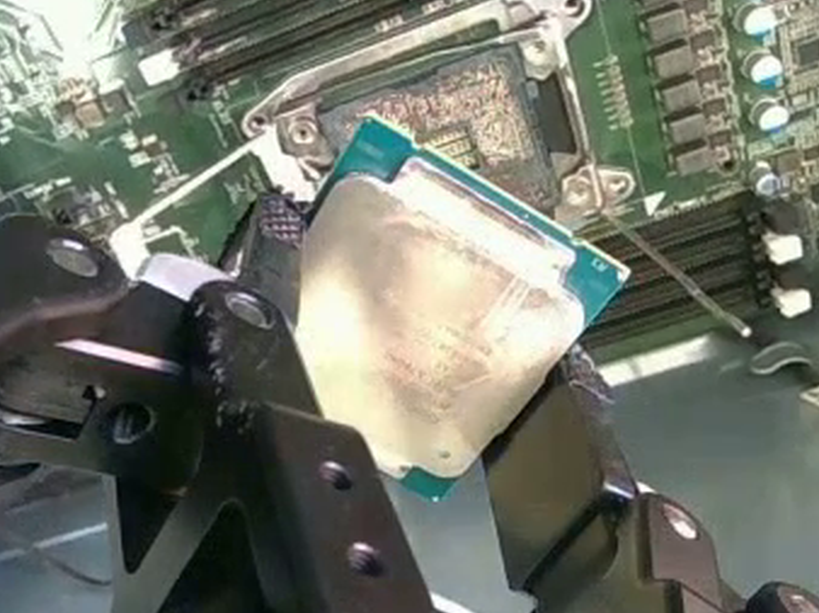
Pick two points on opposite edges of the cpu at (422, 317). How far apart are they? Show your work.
True size ≈ 4.2 cm
Edges: (304, 243), (536, 388)
Apparent size = √((536 − 304)² + (388 − 243)²) = 274 px
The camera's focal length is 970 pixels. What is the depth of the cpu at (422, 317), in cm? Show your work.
Depth = focal length × true size ÷ apparent size = 970 × 4.2 ÷ 274 = 14.9 cm
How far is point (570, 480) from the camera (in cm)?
13.2
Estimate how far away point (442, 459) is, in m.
0.156
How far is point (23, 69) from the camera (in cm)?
27.3
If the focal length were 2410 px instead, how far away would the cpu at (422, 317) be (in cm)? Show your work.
Depth = focal length × true size ÷ apparent size = 2410 × 4.2 ÷ 274 = 36.9 cm
